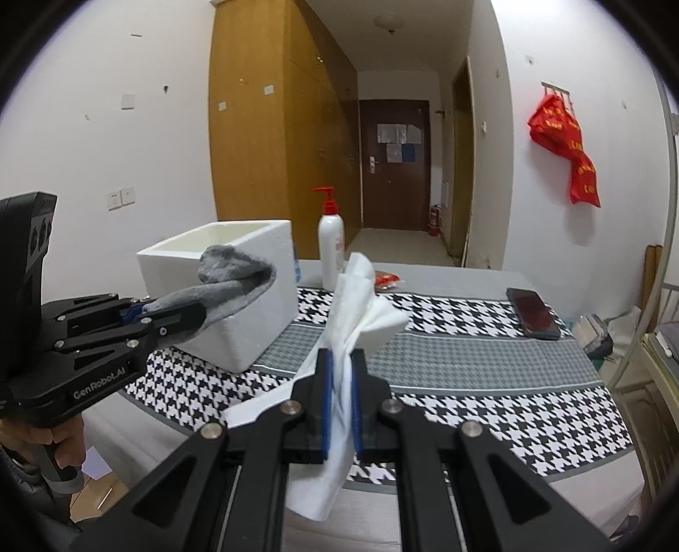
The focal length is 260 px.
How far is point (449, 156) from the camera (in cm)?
264.3
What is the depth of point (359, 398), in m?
0.084
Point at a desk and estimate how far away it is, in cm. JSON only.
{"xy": [467, 353], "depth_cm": 32.6}
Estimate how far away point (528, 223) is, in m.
1.093
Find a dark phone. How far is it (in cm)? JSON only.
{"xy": [533, 313], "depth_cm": 37.3}
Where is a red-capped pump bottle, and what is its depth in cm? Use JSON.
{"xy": [331, 246], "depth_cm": 47.2}
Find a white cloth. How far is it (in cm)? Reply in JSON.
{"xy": [357, 306], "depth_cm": 12.8}
